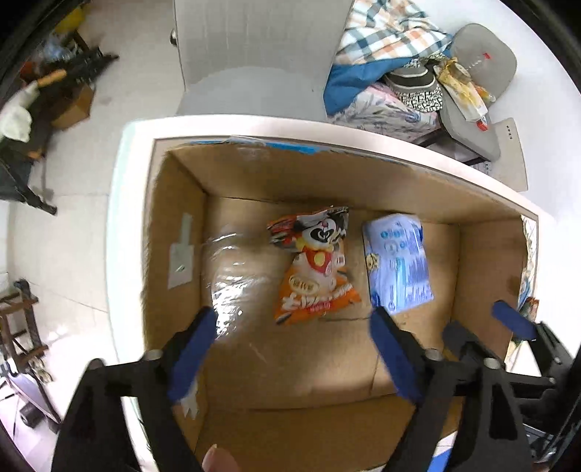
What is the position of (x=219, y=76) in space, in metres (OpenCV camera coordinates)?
(-0.200, -0.456, 0.502)

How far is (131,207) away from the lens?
21.5cm

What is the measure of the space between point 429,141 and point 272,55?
2.437 ft

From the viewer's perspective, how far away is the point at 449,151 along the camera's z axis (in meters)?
0.895

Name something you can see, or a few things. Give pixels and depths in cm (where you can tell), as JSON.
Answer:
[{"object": "table", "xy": [117, 217], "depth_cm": 21.3}, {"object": "open cardboard box", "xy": [172, 231]}, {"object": "orange snack bag", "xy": [314, 268], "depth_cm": 18.9}]

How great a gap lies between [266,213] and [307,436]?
0.695 feet

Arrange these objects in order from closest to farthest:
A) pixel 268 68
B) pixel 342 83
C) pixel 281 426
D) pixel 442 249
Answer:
pixel 281 426 → pixel 442 249 → pixel 268 68 → pixel 342 83

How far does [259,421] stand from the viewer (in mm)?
165

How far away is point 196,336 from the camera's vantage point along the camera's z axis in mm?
85

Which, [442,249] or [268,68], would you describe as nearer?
[442,249]

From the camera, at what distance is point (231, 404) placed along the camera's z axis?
18.5 cm

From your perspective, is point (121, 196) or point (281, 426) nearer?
point (281, 426)

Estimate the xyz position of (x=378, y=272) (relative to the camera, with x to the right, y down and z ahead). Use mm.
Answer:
(84, 34, 201)

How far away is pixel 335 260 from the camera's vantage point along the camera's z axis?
7.52 inches

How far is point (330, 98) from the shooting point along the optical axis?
2.141 feet

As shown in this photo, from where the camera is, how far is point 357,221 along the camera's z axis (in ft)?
0.698

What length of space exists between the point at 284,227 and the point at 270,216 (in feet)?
0.057

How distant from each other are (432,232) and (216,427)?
1.030 ft
